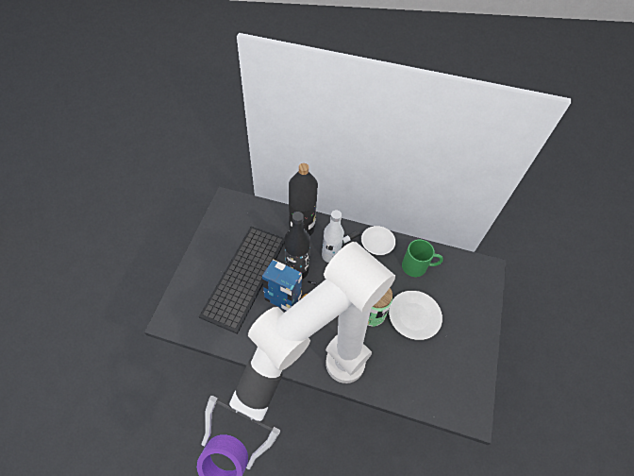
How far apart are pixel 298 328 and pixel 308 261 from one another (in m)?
0.569

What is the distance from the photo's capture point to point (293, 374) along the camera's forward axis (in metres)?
1.317

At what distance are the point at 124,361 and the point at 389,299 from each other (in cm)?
122.8

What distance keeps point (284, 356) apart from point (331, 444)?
1089 mm

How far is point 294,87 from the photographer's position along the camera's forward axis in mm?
1608

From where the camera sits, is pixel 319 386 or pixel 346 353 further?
pixel 319 386

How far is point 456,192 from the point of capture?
1.817m

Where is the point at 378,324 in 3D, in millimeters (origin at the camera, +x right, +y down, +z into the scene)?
(184, 259, 1399)

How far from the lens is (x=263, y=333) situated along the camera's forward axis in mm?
881

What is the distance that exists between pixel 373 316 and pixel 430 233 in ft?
2.773

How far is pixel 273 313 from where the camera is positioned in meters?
0.901

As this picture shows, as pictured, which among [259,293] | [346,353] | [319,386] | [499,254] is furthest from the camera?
[499,254]

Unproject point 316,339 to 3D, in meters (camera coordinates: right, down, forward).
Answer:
(-0.002, 0.301, 1.376)

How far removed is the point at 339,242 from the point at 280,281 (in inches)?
9.35

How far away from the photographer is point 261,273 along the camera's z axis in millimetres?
1466

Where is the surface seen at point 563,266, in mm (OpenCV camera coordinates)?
(1163, 137, 2254)

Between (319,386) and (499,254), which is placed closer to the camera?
(319,386)

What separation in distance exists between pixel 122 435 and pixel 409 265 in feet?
4.182

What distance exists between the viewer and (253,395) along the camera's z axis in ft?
2.960

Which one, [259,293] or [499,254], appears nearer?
[259,293]

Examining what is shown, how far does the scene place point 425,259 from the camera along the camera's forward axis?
1.514 metres

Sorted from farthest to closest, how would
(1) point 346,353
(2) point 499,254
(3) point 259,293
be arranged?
(2) point 499,254 → (3) point 259,293 → (1) point 346,353

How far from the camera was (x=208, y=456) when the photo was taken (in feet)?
3.273
